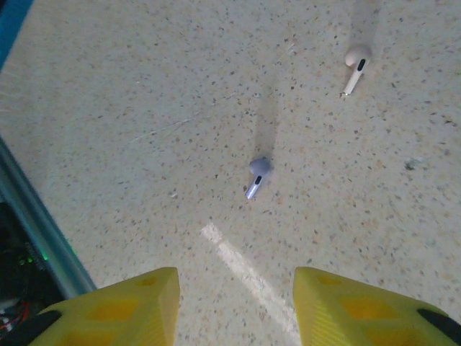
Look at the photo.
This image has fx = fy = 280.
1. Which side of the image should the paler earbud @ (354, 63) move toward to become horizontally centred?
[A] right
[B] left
B
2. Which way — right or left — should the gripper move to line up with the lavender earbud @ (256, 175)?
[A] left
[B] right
B
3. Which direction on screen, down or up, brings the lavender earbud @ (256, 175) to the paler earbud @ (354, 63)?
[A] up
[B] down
A
